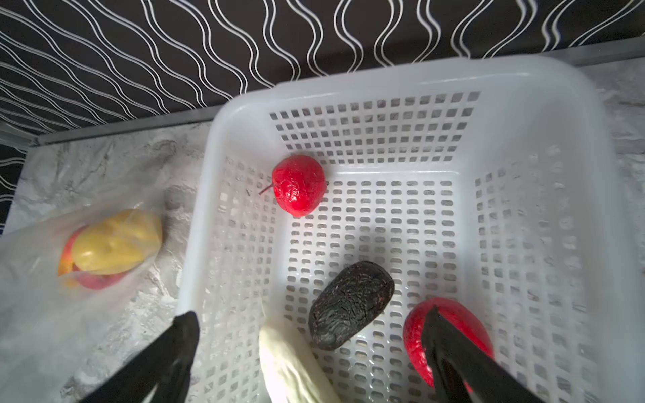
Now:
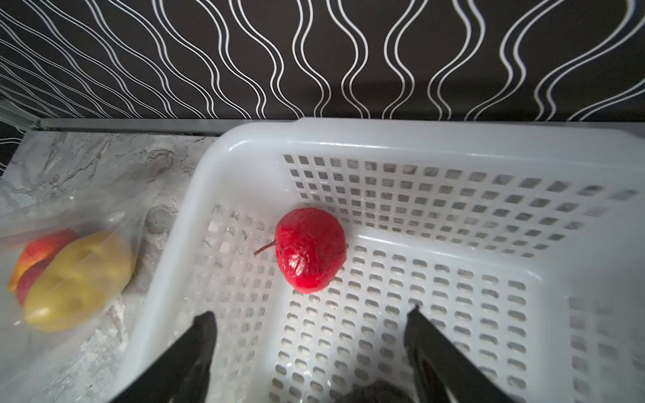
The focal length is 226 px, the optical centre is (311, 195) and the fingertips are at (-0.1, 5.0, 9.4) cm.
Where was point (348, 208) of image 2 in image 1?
[323, 150]
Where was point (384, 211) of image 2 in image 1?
[348, 146]
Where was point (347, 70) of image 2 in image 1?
[309, 46]
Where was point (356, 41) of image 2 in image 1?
[312, 21]
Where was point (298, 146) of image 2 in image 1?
[279, 104]
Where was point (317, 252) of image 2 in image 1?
[303, 180]
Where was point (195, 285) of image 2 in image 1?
[221, 226]
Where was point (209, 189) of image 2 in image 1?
[221, 148]
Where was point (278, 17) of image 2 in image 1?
[249, 10]
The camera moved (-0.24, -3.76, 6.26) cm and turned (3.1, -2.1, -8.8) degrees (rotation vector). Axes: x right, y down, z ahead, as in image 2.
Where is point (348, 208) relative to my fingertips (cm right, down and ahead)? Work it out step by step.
Match in image 1: (323, 150)
Lens distortion: small, but non-square pixels can throw off triangulation
Depth ≈ 17.6 cm
Right of the camera = (x − centre x) × depth ÷ focal length = (348 − 311) × 17.6 ÷ 226 = 2.9 cm
Down from the camera = (y − centre y) × depth ÷ focal length = (208 − 195) × 17.6 ÷ 226 = 1.0 cm
From the fingertips = (right, down, depth) − fingertips = (2.9, 1.0, 17.6) − (-0.1, 5.0, 9.4) = (3.0, -4.0, 8.2) cm
Is that point where the fingertips would close? no
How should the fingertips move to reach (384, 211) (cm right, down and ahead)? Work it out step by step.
Match in image 1: (348, 146)
Lens distortion: small, but non-square pixels can throw off triangulation
Depth ≈ 16.3 cm
Right of the camera = (x − centre x) × depth ÷ focal length = (384 − 311) × 16.3 ÷ 226 = 5.3 cm
Down from the camera = (y − centre y) × depth ÷ focal length = (211 − 195) × 16.3 ÷ 226 = 1.2 cm
From the fingertips = (right, down, depth) − fingertips = (5.3, 1.2, 16.3) − (-0.1, 5.0, 9.4) = (5.4, -3.8, 6.9) cm
Is that point where the fingertips would close? no
